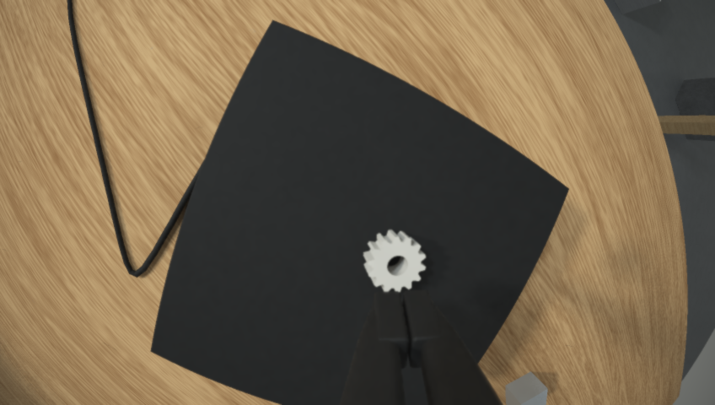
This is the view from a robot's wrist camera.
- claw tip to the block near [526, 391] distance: 234 millimetres
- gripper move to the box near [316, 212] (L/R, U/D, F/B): left by 28 millimetres, up by 17 millimetres and forward by 34 millimetres
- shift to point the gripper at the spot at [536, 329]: right by 141 millimetres and down by 117 millimetres
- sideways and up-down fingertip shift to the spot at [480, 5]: right by 70 millimetres and up by 134 millimetres
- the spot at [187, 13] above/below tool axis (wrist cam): up by 123 millimetres
